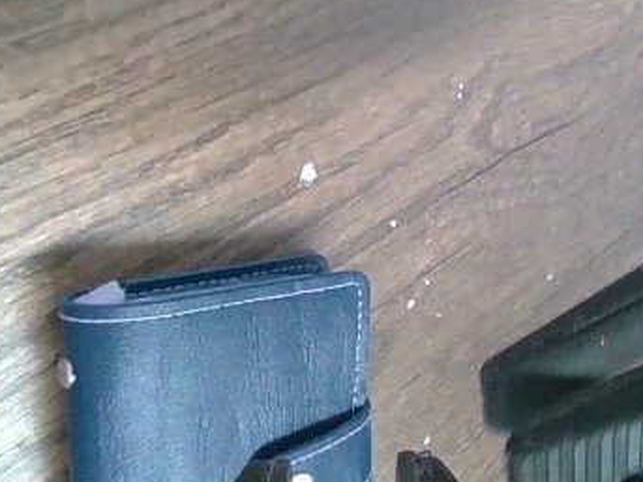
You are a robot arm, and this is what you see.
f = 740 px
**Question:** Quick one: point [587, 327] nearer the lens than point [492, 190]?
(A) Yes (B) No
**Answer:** A

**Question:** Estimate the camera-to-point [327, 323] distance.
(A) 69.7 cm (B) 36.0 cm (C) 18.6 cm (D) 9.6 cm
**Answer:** C

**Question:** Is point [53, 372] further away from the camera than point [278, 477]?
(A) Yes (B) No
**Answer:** A

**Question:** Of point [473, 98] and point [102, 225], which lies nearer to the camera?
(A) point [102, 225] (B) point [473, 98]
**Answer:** A

